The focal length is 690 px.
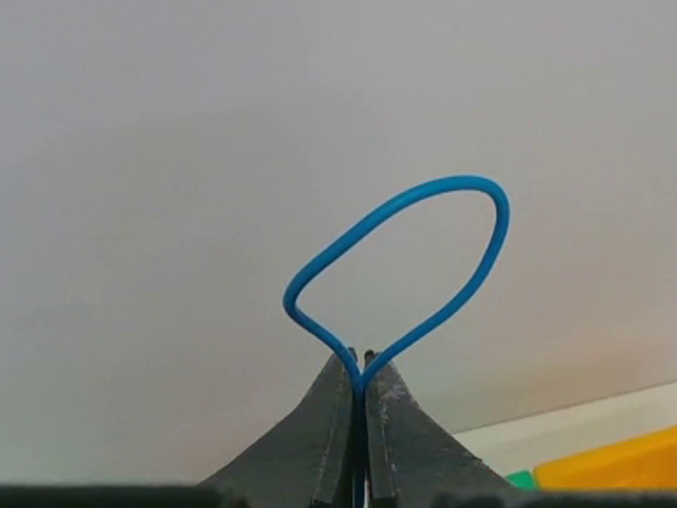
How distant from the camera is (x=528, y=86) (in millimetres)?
278

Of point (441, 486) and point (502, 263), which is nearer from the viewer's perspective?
point (441, 486)

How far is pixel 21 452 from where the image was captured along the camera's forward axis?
399 mm

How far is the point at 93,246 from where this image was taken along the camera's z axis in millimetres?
301

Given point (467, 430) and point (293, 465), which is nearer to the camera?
point (293, 465)

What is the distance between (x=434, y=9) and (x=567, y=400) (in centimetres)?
30.0

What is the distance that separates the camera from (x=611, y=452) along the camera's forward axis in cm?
35.0

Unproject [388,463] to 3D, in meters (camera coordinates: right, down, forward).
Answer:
(0.006, 0.026, 0.085)

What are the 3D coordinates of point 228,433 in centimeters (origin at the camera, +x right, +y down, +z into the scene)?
(-6.7, 11.0, 41.8)

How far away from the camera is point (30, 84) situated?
0.246m

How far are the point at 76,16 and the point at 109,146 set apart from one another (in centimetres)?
5.2

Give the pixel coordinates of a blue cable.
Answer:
(455, 181)

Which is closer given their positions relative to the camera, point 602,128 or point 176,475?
point 602,128

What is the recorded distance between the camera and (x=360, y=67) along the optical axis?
261mm

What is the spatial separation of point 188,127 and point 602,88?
16.9 cm

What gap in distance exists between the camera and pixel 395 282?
347mm

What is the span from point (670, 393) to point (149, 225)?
1.176 feet

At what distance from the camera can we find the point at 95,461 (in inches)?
16.41
